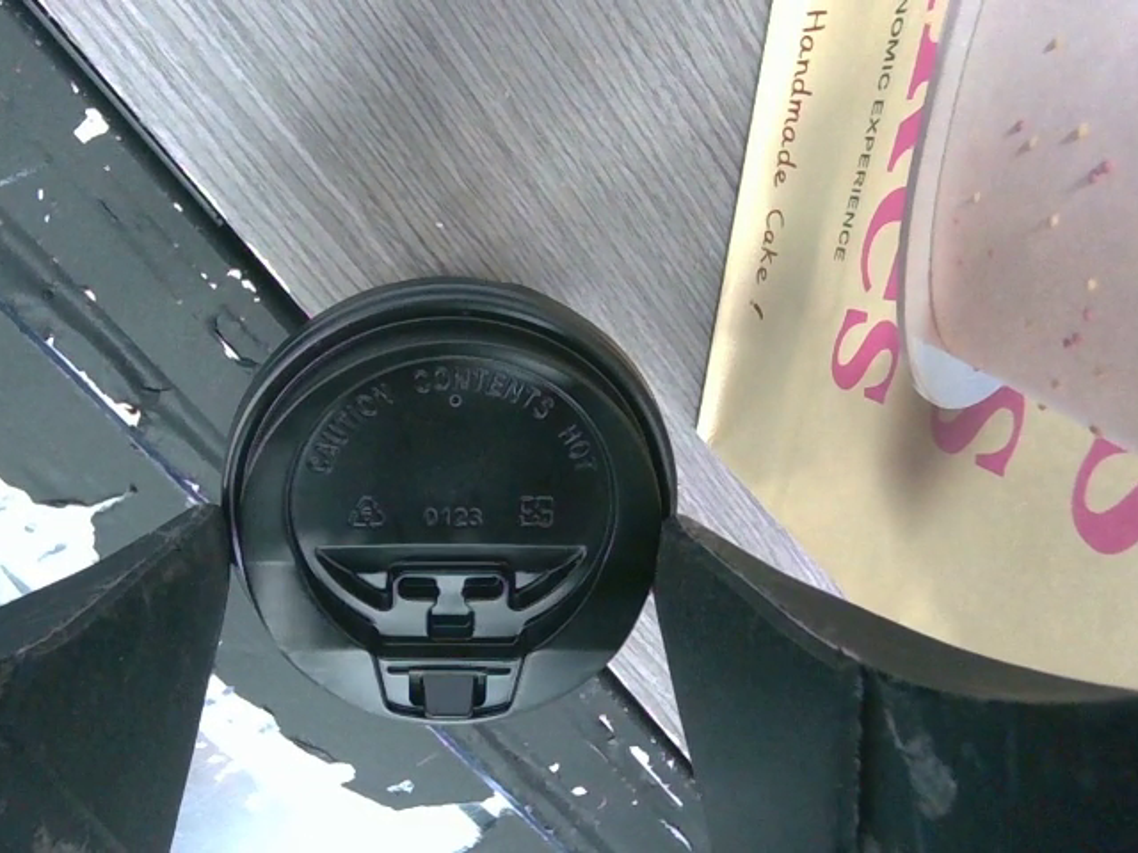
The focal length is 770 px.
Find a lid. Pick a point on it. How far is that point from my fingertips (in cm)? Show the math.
Where the fingertips would meet: pixel (440, 529), depth ≈ 14.9 cm
Lid: pixel (452, 471), depth ≈ 13.8 cm
Ahead = object depth - fingertip depth = 13.8 - 14.9 = -1.1 cm
Right of the fingertips ≈ 0.2 cm
Down from the fingertips ≈ -1.2 cm
Distance = √(ahead² + right² + down²) = √((-1.1)² + 0.2² + (-1.2)²) = 1.6 cm
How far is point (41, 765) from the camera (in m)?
0.080
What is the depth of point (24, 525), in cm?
24.6
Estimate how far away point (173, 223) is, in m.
0.216
